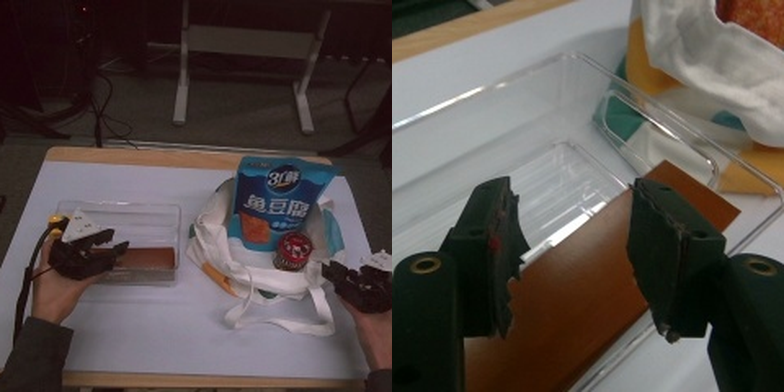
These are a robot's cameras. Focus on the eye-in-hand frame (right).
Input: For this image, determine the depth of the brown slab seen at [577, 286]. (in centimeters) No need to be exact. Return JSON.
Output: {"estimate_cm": 15}
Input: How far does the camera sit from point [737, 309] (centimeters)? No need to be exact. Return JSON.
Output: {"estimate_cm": 7}
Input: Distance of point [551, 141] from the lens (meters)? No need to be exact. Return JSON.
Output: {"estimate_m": 0.29}
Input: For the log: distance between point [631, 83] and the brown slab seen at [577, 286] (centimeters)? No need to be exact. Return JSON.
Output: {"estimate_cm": 19}
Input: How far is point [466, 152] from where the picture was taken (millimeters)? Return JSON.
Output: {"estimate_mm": 274}
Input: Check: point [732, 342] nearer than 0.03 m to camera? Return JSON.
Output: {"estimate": false}
